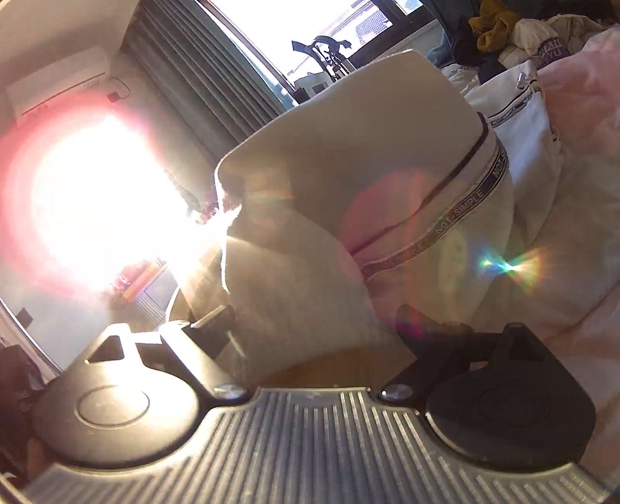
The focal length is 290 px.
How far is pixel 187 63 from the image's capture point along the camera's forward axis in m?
1.612

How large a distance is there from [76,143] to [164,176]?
2.300 feet

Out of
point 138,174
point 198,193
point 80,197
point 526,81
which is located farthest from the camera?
point 198,193

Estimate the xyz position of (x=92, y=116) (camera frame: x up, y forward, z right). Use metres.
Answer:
(0.870, 1.429, -1.567)

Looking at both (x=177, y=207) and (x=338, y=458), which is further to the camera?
(x=177, y=207)

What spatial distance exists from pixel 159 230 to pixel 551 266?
6.161ft

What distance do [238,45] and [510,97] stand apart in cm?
169.4

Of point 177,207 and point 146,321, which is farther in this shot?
point 177,207

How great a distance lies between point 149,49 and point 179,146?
908mm

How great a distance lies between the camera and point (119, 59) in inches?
65.22

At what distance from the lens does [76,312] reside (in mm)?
1121

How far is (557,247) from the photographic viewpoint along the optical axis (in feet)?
0.521

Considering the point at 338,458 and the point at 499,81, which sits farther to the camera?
the point at 499,81

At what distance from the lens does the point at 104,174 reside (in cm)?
144.5

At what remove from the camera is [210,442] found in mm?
41

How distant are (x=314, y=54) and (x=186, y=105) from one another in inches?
46.80

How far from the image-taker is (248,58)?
1.462 meters

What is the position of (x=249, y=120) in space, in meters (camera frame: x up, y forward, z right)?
(0.794, 1.752, -0.437)

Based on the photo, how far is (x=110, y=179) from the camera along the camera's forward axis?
1.469 meters

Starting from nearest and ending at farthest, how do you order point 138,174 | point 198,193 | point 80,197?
point 80,197, point 138,174, point 198,193

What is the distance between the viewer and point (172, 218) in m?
1.725

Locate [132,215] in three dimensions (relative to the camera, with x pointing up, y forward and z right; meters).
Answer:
(0.159, 1.532, -1.138)

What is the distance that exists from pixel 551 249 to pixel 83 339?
1.779 m
